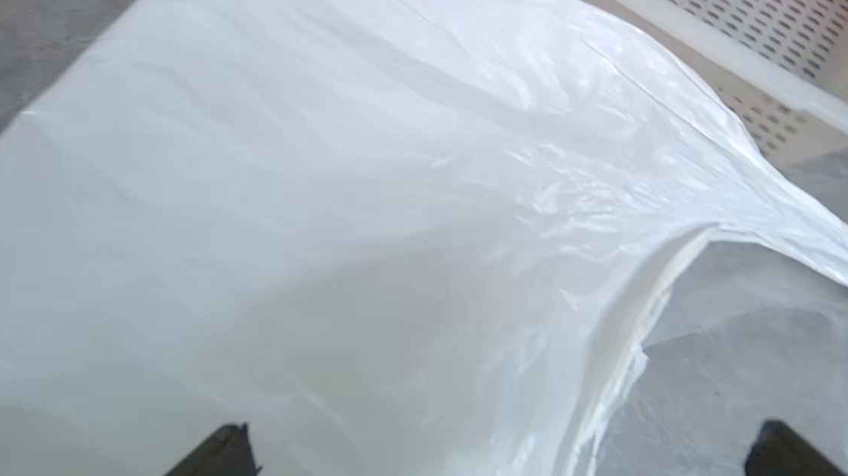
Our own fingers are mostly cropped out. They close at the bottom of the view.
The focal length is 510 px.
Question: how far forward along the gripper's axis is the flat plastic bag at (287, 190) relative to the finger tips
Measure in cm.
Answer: ~15.9cm

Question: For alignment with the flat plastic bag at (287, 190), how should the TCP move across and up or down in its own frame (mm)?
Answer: 104mm left and 35mm down

